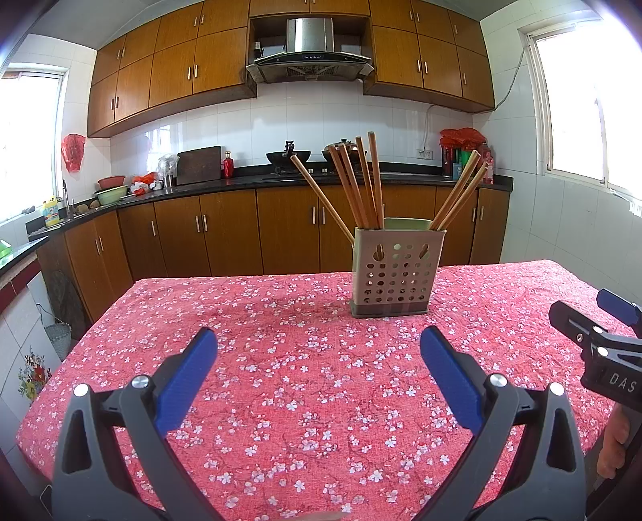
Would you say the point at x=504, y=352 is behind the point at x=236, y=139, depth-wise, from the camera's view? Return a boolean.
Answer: False
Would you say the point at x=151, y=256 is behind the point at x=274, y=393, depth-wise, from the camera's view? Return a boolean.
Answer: True
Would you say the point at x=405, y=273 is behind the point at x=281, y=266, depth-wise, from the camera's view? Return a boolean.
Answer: False
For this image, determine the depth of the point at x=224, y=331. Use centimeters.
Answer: 33.6
